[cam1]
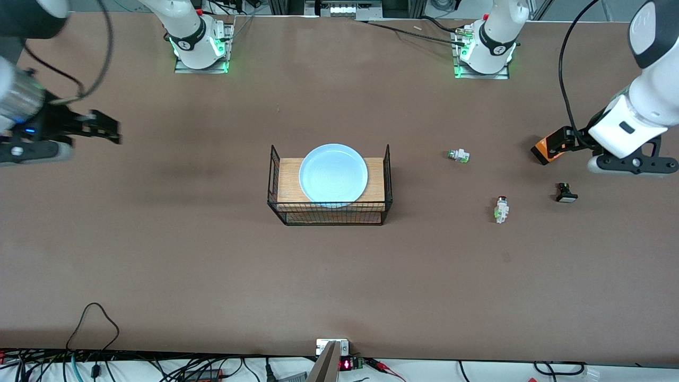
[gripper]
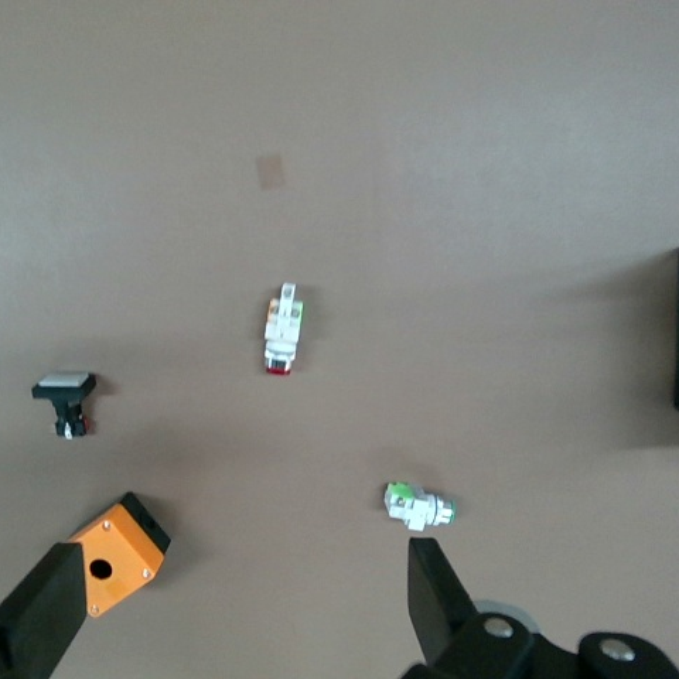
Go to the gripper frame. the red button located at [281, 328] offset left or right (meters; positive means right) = 0.008
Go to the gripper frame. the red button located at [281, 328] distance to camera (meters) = 0.488
